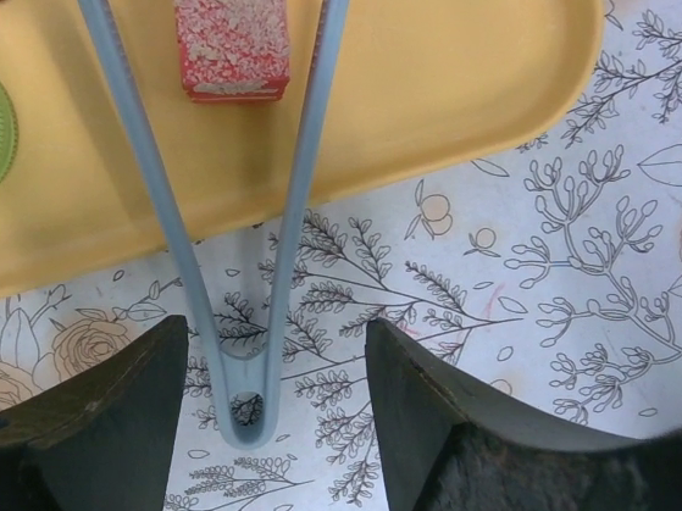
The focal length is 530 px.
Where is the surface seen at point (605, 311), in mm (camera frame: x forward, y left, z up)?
(194, -91, -20)

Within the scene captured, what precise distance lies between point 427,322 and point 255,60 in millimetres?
102

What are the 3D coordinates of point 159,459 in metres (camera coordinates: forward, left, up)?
(0.110, 0.040, -0.044)

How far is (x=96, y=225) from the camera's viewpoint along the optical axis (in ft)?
0.503

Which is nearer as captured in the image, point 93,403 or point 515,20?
point 93,403

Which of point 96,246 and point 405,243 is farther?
point 405,243

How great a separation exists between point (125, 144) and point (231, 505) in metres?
0.126

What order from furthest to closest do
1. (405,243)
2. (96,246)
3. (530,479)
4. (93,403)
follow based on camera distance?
(405,243) > (96,246) > (93,403) > (530,479)

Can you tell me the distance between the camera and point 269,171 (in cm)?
16.1

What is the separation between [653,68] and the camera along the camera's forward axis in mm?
183

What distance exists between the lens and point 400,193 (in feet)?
0.568

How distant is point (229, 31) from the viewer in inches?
4.78

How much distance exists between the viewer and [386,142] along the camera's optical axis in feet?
0.547

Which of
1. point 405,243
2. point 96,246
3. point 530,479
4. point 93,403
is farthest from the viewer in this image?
point 405,243

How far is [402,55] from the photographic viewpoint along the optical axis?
0.164 metres

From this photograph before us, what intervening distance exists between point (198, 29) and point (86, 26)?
4.9 centimetres

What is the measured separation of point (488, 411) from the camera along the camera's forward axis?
0.278 ft

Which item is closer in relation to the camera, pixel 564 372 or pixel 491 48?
pixel 491 48

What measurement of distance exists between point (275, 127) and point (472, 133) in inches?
2.41

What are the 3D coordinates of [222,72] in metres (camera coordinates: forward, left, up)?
(0.122, 0.028, 0.043)

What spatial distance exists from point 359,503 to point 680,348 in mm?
128

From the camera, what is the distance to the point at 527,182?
0.593 ft

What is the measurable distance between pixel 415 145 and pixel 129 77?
8.7 centimetres
